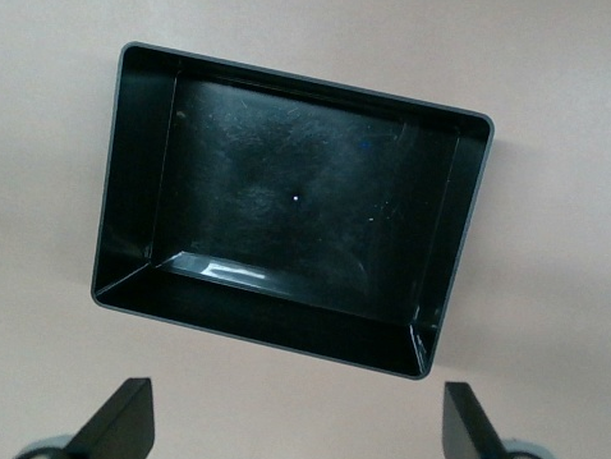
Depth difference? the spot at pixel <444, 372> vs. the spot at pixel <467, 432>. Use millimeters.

428

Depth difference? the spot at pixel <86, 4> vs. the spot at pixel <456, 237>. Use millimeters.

94

